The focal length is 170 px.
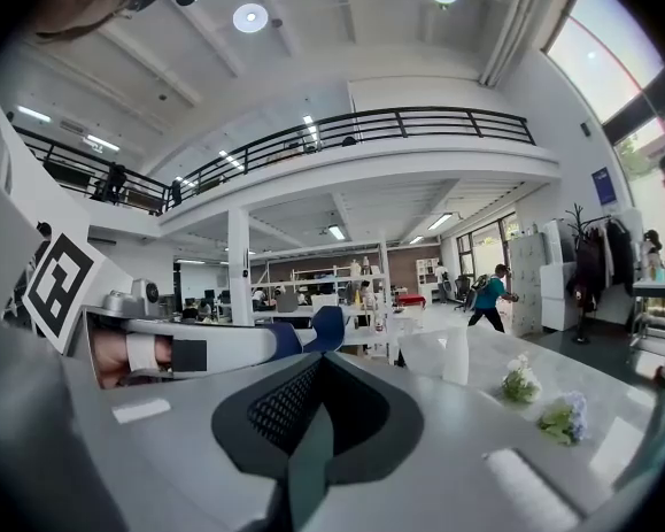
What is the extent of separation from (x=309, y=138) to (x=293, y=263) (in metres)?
4.435

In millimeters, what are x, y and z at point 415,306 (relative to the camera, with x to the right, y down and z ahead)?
(2062, 995, 4056)

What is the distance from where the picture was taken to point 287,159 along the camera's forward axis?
8.057 ft

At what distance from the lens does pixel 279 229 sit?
14.455ft

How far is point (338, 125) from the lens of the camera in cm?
236.4

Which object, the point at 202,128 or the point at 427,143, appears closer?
the point at 427,143

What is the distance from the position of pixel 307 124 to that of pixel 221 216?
2.124 m

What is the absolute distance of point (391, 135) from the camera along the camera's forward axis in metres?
2.188

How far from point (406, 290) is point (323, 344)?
5.311m

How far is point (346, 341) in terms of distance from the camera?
200.6 cm

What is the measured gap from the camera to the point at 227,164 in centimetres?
281.5

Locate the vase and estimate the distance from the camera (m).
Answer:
[457, 351], 0.489 m

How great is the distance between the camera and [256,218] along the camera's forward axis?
3619mm

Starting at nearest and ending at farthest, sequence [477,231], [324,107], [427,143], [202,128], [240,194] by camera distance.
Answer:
[427,143], [240,194], [202,128], [324,107], [477,231]

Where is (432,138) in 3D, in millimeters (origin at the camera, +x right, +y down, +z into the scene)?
(1296, -1637, 1781)

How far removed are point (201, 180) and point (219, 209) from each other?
149.6cm

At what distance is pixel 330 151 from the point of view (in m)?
2.045

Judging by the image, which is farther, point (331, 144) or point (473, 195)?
point (473, 195)
